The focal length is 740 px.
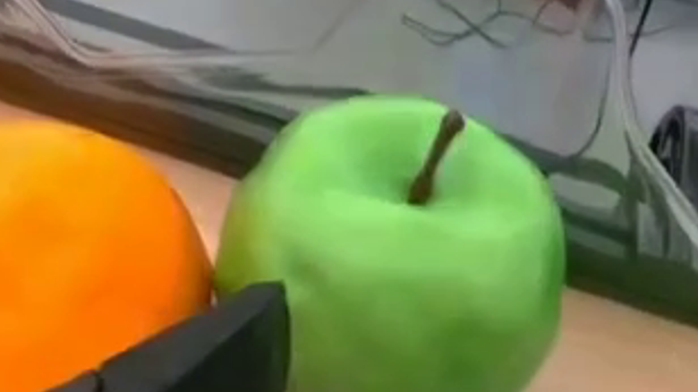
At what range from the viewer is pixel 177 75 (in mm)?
251

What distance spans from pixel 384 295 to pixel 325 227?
0.017 meters

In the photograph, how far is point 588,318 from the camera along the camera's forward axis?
0.715 feet

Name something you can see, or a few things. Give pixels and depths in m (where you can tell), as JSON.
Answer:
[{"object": "green apple", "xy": [393, 263], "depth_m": 0.136}, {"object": "clear plastic container", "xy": [606, 10]}]

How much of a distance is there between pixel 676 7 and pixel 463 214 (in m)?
2.373

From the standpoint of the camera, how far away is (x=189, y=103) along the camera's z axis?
24.5 centimetres

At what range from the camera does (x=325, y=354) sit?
0.455 feet

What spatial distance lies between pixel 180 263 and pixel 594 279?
134mm

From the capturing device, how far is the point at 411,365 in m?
0.138

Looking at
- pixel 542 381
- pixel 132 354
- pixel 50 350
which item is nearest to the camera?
pixel 132 354

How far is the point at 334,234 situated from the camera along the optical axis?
0.139 m

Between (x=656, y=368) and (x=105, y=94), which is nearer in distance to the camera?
(x=656, y=368)

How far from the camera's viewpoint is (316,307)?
137mm

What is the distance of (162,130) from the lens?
24.9 cm

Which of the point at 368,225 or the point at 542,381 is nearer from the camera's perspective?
the point at 368,225

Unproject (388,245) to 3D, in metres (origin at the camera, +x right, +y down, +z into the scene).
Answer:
(0.008, 0.009, 0.137)

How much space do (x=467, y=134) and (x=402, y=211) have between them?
1.08 inches

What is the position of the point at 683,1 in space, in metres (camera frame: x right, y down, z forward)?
(1.079, -0.631, 2.233)
